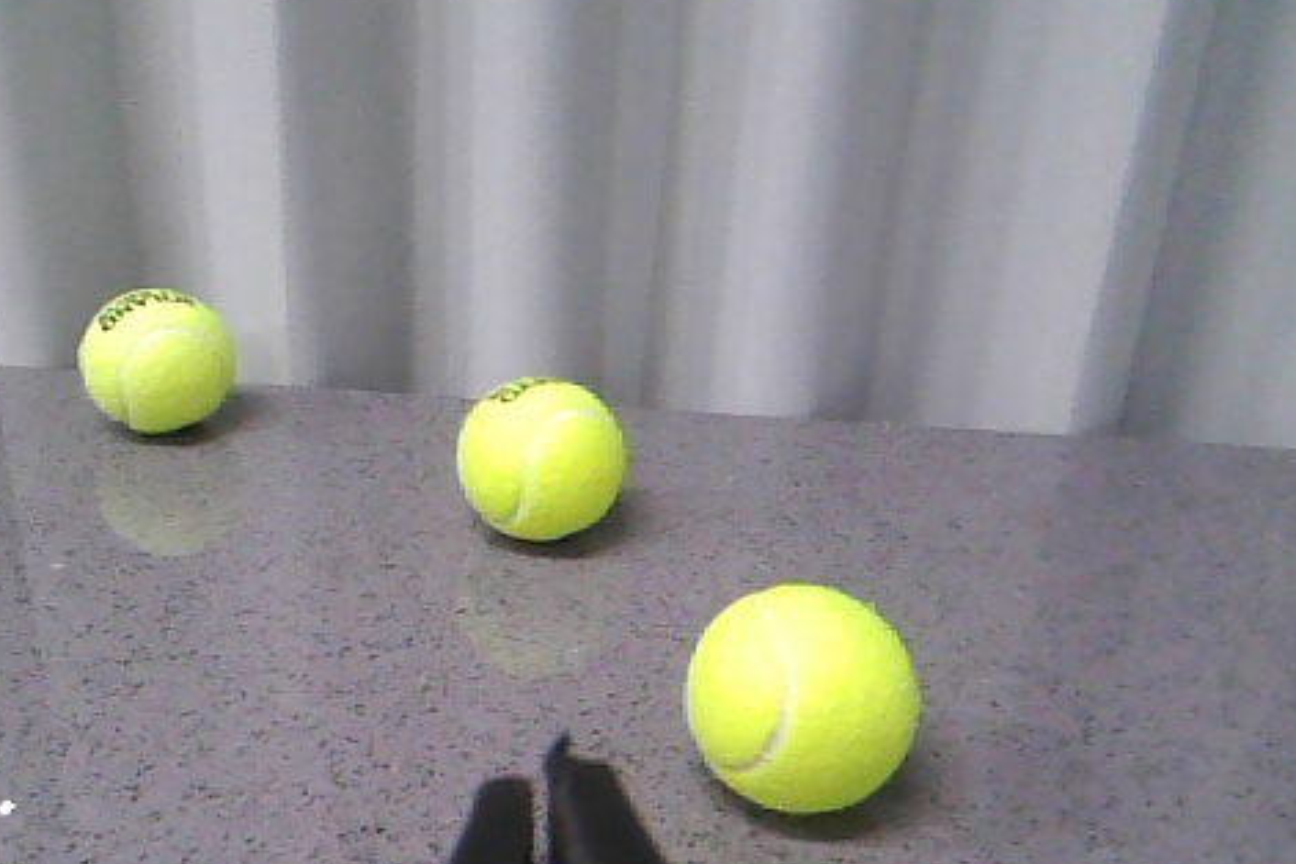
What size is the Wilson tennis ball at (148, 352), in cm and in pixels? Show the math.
Physical size ~ 6.7 cm
Opposite edges: (104, 308), (211, 415)
Size in the image = sqrt((211 - 104)**2 + (415 - 308)**2) = 151 px
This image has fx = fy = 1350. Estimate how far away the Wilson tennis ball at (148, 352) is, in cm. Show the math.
Distance from the camera = focal length * physical size / size in the image = 1350 * 6.7 / 151 = 59.9 cm
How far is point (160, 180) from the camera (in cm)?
69.0
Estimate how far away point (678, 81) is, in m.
0.657
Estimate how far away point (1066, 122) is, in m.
0.630
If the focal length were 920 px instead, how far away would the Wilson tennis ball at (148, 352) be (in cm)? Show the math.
Distance from the camera = focal length * physical size / size in the image = 920 * 6.7 / 151 = 40.8 cm
